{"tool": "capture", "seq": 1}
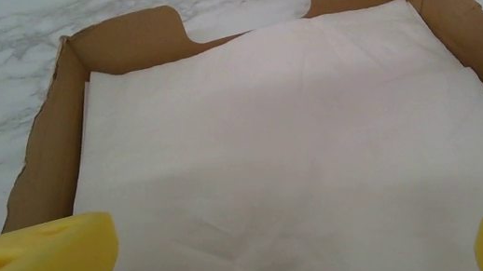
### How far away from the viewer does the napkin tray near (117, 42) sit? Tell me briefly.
About 0.206 m from the camera.

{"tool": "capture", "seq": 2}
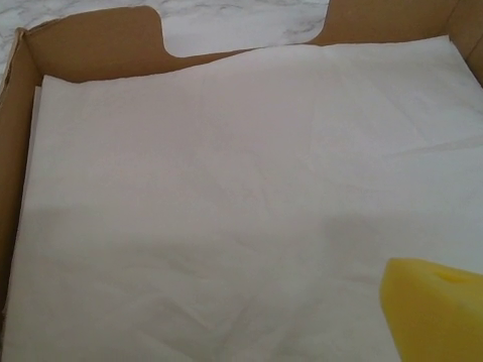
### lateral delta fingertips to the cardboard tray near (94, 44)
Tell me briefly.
Close to 0.043 m left.

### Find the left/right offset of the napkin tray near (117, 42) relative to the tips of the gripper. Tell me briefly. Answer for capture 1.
Estimate: 0.101 m left.

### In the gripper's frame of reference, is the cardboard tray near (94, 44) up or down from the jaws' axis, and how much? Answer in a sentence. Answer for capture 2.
Nudge it 0.029 m up.

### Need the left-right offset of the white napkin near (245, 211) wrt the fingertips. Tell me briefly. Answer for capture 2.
Best guess: 0.021 m right.

